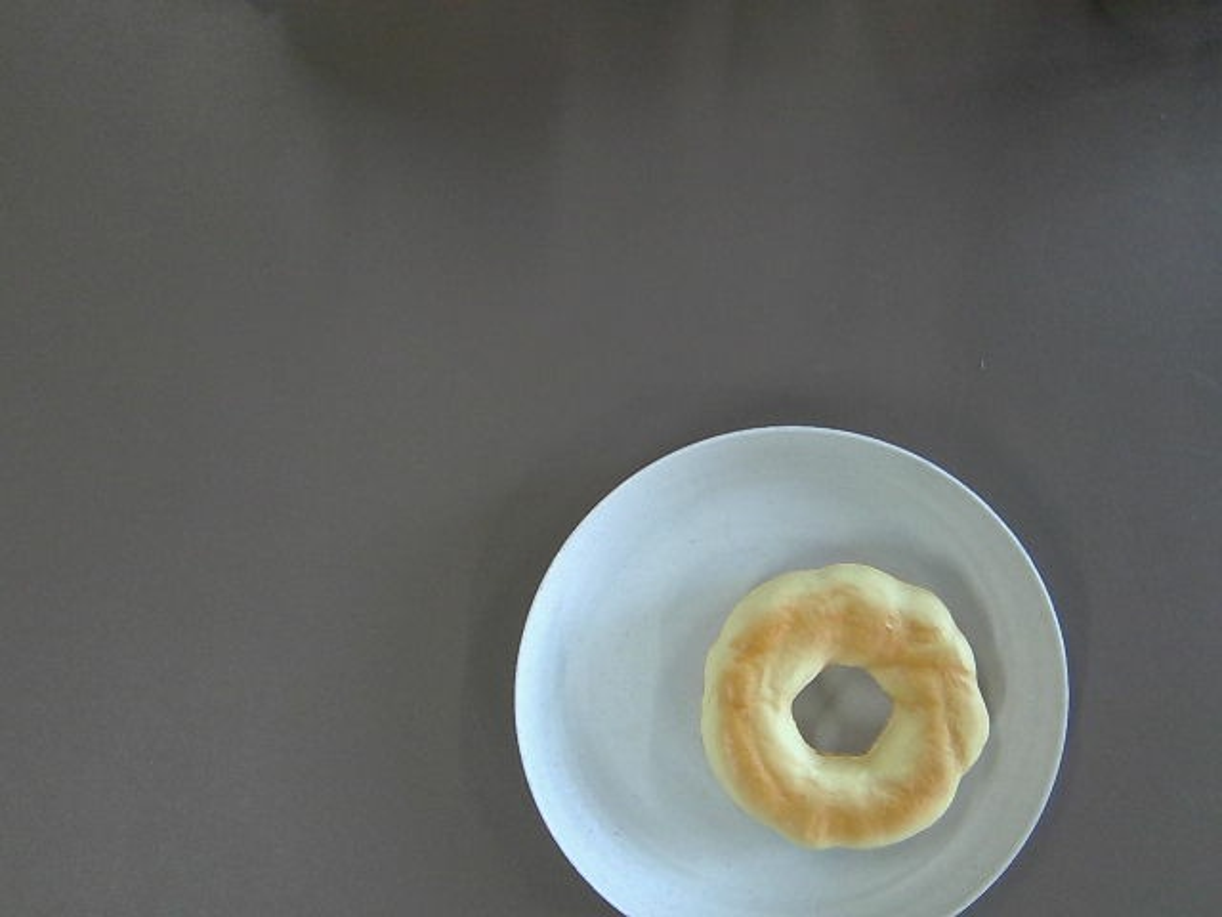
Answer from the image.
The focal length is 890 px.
Can I get the width of the donut?
A. 20.4 cm
B. 94.2 cm
C. 43.9 cm
D. 9.5 cm
D
What distance is there between the plate at (739, 507) and the donut at (804, 621)?
A. 4.8 cm
B. 2.8 cm
A
Work out how far the plate is from the camera's viewpoint.
A. 49.3 cm
B. 32.5 cm
C. 75.0 cm
B
What distance separates the donut from the camera?
A. 8.2 cm
B. 30.2 cm
C. 12.6 cm
D. 19.5 cm
B
